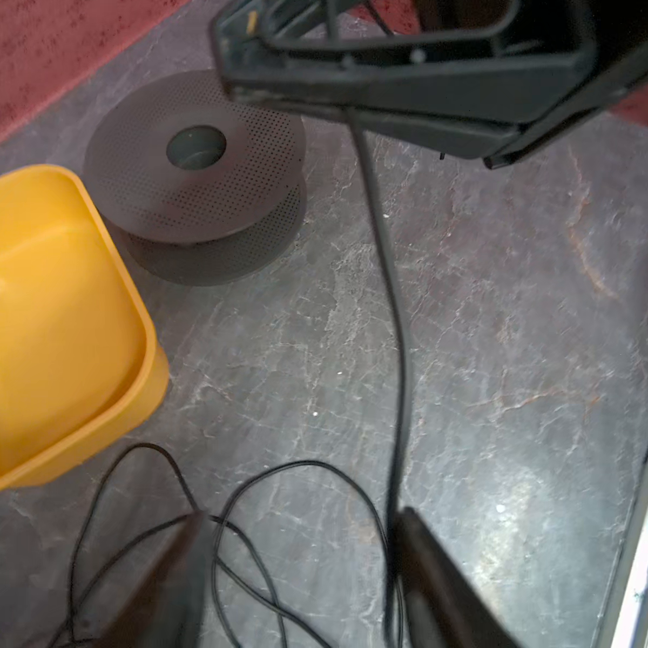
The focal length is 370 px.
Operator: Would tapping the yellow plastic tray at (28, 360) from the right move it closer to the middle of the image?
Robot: no
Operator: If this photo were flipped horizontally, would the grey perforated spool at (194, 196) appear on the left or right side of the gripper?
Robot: right
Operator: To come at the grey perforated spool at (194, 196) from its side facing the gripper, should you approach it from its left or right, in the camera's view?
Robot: right
